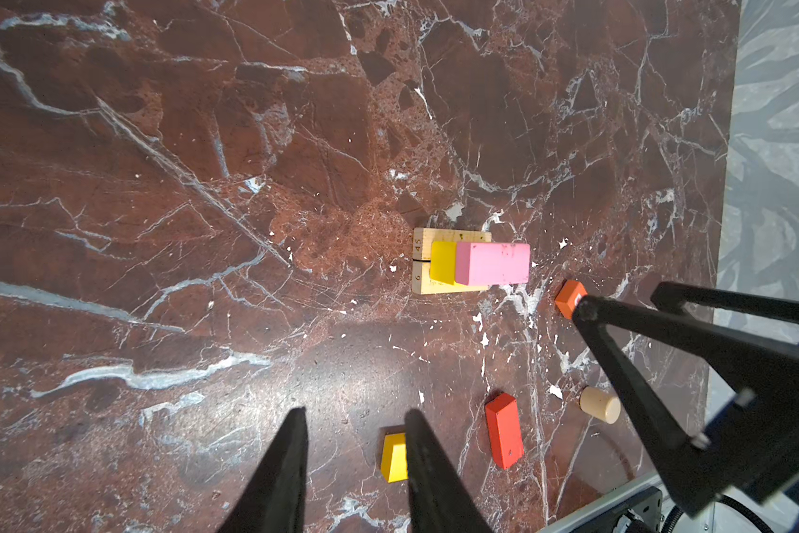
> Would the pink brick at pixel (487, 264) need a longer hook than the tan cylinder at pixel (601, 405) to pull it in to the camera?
No.
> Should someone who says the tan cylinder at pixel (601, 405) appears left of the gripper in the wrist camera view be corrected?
Yes.
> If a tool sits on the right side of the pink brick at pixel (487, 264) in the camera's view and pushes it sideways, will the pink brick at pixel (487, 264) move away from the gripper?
No.
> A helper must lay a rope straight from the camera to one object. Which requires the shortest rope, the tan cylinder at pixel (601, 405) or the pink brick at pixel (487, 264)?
The pink brick.
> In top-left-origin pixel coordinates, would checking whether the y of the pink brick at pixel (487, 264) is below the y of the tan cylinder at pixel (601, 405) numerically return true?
Yes.
